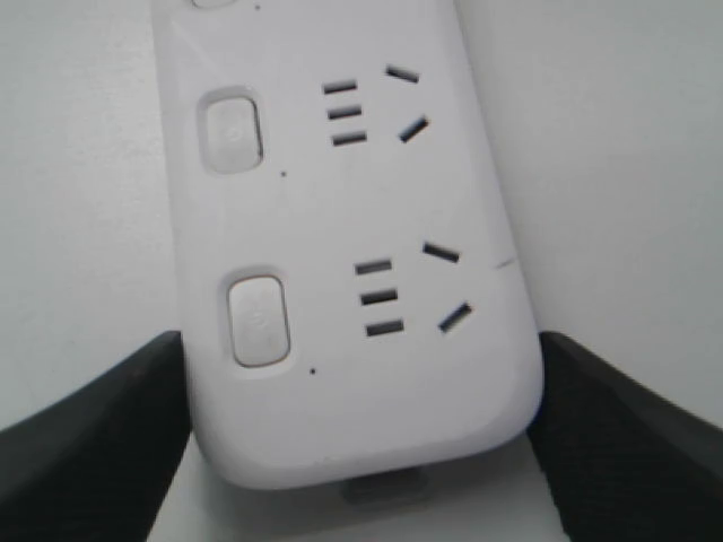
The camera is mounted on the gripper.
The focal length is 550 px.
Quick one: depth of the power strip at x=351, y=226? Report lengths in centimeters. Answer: ~12.6 cm.
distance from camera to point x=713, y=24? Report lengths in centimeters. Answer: ~16.6 cm.
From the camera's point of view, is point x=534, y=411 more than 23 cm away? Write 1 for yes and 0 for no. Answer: 0
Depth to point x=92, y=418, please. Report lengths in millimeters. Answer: ~87 mm.
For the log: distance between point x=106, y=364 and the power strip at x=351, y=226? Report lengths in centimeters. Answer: ~7.4 cm.
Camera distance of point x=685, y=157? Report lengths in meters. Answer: ~0.155 m.
